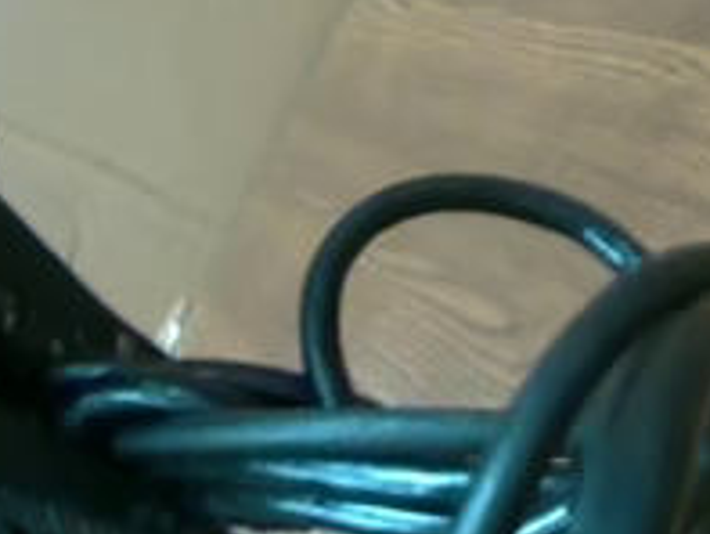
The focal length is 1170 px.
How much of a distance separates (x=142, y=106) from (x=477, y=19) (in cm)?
34.2

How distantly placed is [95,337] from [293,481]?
1.40 inches

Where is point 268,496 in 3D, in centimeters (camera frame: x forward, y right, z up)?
(13.0, -0.9, -2.4)

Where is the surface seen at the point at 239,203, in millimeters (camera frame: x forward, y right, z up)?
(1023, -95, 55)

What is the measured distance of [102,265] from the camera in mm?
1023

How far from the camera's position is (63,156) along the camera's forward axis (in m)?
0.99

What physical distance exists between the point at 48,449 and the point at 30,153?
87.7cm

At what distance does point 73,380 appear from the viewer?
143 millimetres

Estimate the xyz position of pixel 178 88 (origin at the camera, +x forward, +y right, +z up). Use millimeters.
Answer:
(1006, -145, 151)

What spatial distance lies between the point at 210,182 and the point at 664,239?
0.58m

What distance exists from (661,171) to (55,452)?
44.6cm

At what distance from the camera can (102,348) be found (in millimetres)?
146

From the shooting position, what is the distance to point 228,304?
95.0cm

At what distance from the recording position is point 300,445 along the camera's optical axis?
123 millimetres

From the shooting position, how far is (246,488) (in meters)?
0.13

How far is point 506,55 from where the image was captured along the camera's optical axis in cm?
72.2

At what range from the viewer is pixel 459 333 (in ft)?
2.09
